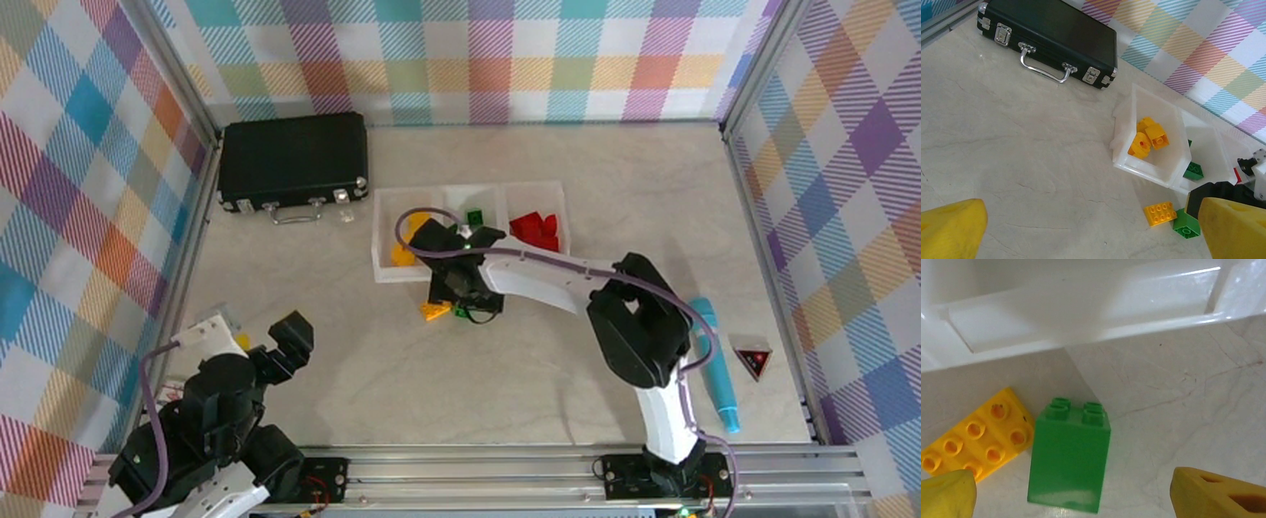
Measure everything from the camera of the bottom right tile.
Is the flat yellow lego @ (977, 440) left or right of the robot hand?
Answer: left
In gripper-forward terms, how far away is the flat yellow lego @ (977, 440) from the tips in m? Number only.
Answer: 0.037
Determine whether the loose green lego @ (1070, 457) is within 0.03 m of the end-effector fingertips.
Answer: yes
